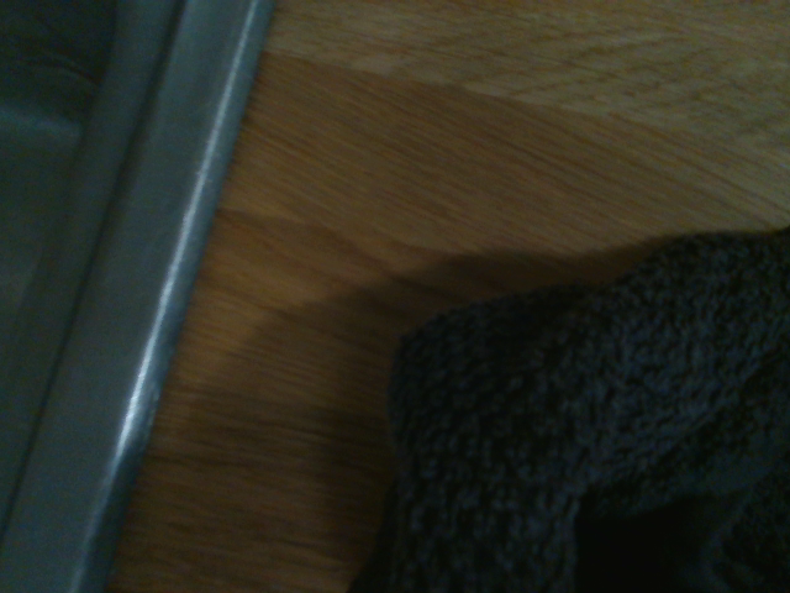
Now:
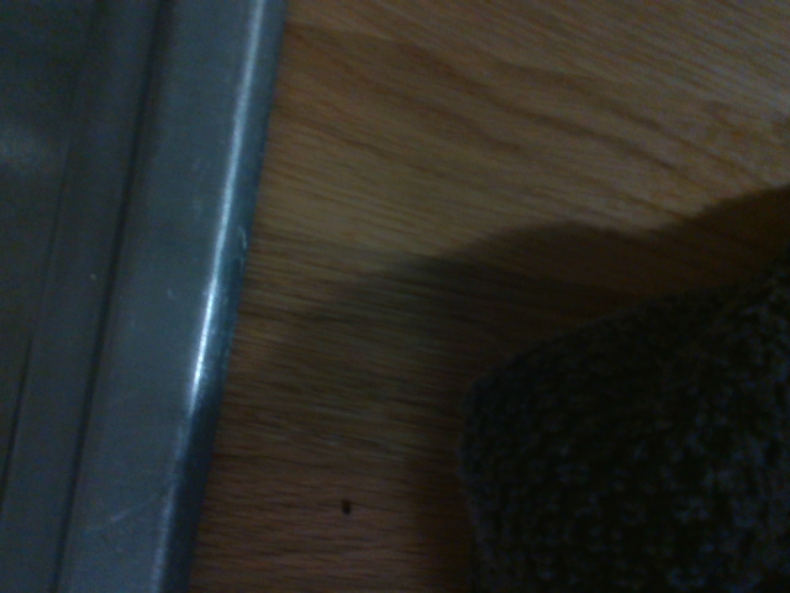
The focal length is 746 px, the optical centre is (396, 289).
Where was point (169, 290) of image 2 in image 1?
[90, 435]
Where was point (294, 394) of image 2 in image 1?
[196, 528]
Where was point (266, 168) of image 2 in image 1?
[185, 329]
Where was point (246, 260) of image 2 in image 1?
[161, 408]
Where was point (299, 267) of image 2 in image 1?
[207, 414]
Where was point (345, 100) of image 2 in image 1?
[255, 273]
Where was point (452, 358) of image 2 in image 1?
[337, 498]
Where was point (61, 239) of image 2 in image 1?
[5, 388]
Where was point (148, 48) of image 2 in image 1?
[92, 230]
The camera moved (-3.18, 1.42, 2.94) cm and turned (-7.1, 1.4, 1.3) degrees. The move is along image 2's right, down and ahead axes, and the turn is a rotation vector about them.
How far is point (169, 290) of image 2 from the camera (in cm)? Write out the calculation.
Same point in image 1: (90, 435)
Lens distortion: small
With the camera's turn undone = (90, 435) rotated by (7.1, -1.4, -1.3) degrees = (76, 349)
Shift in x = 76 - 169 = -93 px
Pixels from centre = 76 - 396 = -320 px
Depth = (focal length · move right - pixels from centre · move ahead) / shift = (746 · (-3.18) - (-320) · 2.94) / (-93) = (-2372.28 - (-940.8)) / (-93) = -1431.48 / (-93) = 15.4 cm
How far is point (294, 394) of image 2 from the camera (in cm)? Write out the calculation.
Same point in image 1: (196, 528)
Lens distortion: small
With the camera's turn undone = (196, 528) rotated by (7.1, -1.4, -1.3) degrees = (187, 435)
Shift in x = 187 - 294 = -107 px
Pixels from centre = 187 - 396 = -209 px
Depth = (focal length · move right - pixels from centre · move ahead) / shift = (746 · (-3.18) - (-209) · 2.94) / (-107) = (-2372.28 - (-614.46)) / (-107) = -1757.82 / (-107) = 16.4 cm
